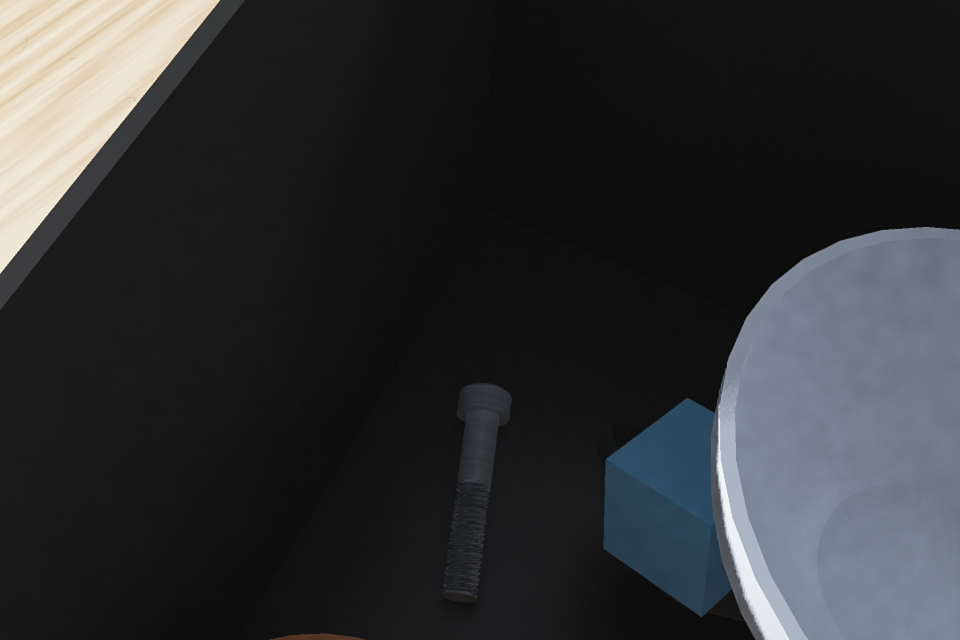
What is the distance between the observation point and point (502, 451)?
40.3 cm

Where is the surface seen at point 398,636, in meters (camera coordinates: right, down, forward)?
(-0.027, 0.104, 0.372)

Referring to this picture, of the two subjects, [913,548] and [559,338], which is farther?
[559,338]

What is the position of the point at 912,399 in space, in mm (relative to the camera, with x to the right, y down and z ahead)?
(102, 19, 269)

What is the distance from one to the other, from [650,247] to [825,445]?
0.554 feet

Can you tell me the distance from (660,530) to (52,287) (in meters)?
0.14

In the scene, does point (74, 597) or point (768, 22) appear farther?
point (768, 22)

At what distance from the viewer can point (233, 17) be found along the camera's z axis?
213mm

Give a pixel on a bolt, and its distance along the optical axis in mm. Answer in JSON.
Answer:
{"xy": [473, 486], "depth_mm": 382}

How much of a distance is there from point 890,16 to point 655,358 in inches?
6.53

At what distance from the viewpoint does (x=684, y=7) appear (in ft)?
1.04

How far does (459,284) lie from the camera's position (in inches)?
17.17

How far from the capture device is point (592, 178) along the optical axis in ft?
1.32

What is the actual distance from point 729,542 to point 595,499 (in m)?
0.19

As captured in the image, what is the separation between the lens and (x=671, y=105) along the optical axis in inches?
13.88

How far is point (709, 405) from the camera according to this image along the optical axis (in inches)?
16.22

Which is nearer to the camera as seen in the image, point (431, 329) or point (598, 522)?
point (598, 522)

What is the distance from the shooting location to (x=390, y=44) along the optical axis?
0.949 feet
